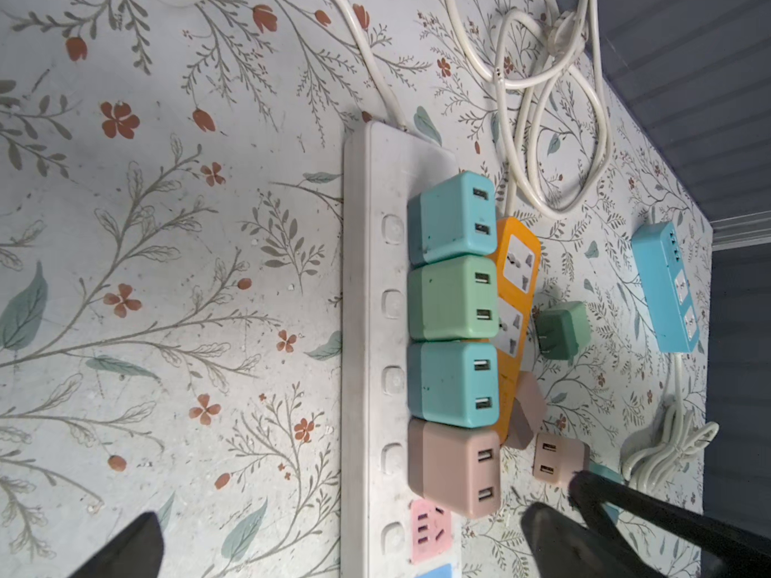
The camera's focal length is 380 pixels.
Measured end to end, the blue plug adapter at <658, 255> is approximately 0.16 metres.
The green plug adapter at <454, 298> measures 0.05 metres across.
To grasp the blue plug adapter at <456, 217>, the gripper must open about 0.05 metres.
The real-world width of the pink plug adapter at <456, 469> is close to 0.05 metres.
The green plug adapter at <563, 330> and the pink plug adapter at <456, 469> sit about 0.21 metres from each other.
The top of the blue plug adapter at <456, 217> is 0.08 metres above the work surface.
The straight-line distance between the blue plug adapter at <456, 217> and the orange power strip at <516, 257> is 0.12 metres.
